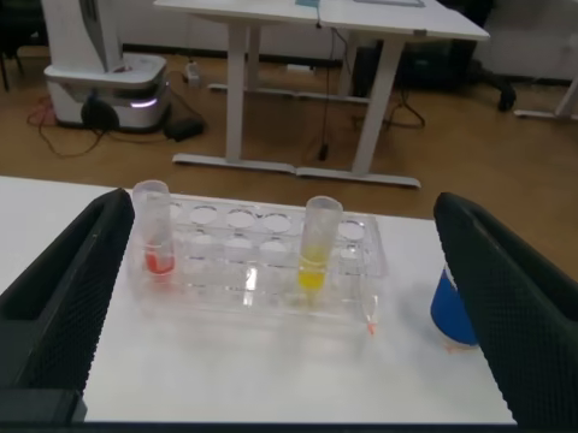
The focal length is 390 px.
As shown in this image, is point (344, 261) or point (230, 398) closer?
point (230, 398)

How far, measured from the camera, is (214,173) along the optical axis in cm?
182.5

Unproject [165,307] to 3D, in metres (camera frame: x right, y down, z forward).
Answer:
(-0.124, 0.091, 0.382)

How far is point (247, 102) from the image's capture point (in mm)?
2487

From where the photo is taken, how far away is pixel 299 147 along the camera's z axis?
6.916 ft

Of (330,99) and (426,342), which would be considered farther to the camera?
(330,99)

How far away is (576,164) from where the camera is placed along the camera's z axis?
7.448 feet

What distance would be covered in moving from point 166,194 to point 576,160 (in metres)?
2.624

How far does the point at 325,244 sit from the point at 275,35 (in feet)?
10.461

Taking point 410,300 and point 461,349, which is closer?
point 461,349

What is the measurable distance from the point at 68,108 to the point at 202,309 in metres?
2.019

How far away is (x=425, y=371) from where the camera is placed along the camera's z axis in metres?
0.362

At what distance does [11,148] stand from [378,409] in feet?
6.982

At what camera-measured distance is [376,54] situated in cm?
273.2

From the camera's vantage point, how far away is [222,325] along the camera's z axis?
1.225 feet

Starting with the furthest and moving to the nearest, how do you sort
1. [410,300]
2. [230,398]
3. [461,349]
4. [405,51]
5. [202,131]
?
[405,51] > [202,131] > [410,300] > [461,349] > [230,398]

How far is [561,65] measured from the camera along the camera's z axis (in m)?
3.195

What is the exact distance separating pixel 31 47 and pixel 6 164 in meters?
1.720

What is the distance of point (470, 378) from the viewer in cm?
36.1

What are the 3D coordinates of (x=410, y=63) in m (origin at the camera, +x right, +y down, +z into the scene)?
(0.841, -1.076, 2.825)

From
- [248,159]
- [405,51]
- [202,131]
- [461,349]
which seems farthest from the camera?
[405,51]

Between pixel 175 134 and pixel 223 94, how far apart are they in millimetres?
692

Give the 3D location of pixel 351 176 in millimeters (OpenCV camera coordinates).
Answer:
(287, -189, 1877)
